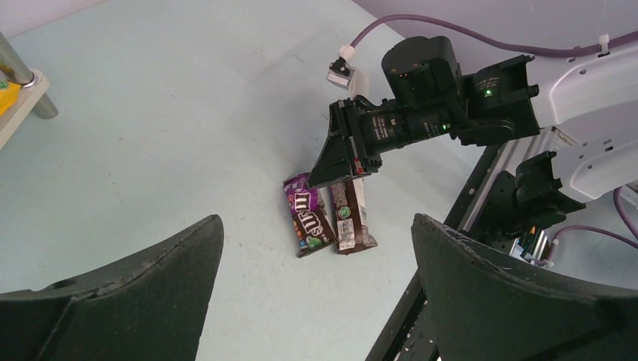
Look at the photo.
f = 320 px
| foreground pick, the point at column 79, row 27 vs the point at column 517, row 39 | The point at column 79, row 27 |
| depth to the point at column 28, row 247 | 38 centimetres |
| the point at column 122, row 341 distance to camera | 7 centimetres |
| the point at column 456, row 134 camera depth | 36 centimetres |
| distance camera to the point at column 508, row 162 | 63 centimetres |
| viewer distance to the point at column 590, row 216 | 61 centimetres |
